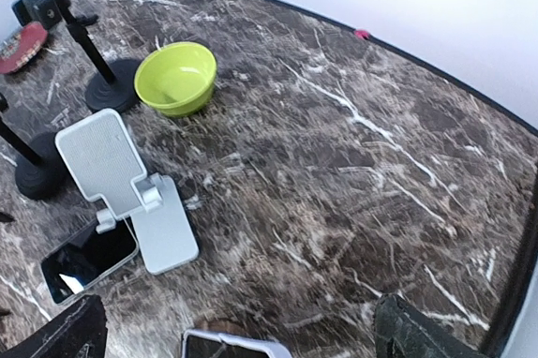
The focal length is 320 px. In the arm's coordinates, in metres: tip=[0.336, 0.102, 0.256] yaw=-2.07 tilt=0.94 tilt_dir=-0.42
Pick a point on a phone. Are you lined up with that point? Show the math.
Phone: at (90, 255)
Where the gripper would land if it went straight down: (268, 314)
Offset right in the image ≈ -0.217 m
Offset up in the image ≈ 0.063 m
Image right, in the arm's axes = (cos(yaw), sin(yaw)) = (cos(-2.07), sin(-2.07)) = (-0.479, -0.878)
Image up, in the arm's axes = (-sin(yaw), cos(yaw)) = (0.878, -0.479)
Move = offset right * image right + offset up * image up = -0.217 * (-0.479, -0.878) + 0.063 * (0.878, -0.479) = (0.159, 0.160) m
New position = tip + move = (0.336, 0.102) + (0.159, 0.160) = (0.495, 0.262) m
Length of the move = sqrt(0.159^2 + 0.160^2) = 0.226 m
Lined up (within 0.02 m)? 0.226 >= 0.02, so no
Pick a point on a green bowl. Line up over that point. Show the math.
Green bowl: at (175, 77)
Where the gripper would land if it went straight down: (268, 314)
Offset right in the image ≈ -0.121 m
Offset up in the image ≈ 0.319 m
Image right, in the arm's axes = (cos(yaw), sin(yaw)) = (cos(-2.07), sin(-2.07)) = (-0.479, -0.878)
Image up, in the arm's axes = (-sin(yaw), cos(yaw)) = (0.878, -0.479)
Move = offset right * image right + offset up * image up = -0.121 * (-0.479, -0.878) + 0.319 * (0.878, -0.479) = (0.338, -0.047) m
New position = tip + move = (0.336, 0.102) + (0.338, -0.047) = (0.674, 0.055) m
Length of the move = sqrt(0.338^2 + (-0.047)^2) = 0.341 m
Lined up already (within 0.02 m)? 0.341 >= 0.02, so no
